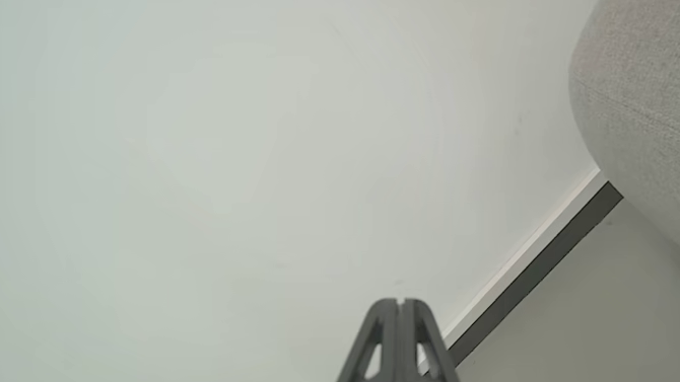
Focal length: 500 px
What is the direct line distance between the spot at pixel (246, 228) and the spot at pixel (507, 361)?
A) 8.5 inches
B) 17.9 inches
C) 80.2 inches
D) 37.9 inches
B
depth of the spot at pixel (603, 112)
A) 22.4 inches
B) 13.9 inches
B
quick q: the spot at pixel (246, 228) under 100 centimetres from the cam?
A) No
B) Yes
B
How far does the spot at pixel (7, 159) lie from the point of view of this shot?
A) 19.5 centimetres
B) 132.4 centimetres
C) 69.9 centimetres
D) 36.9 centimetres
C
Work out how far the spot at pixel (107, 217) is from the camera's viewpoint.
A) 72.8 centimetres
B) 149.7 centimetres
A
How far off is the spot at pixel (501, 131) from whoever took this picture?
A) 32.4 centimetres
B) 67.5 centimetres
B
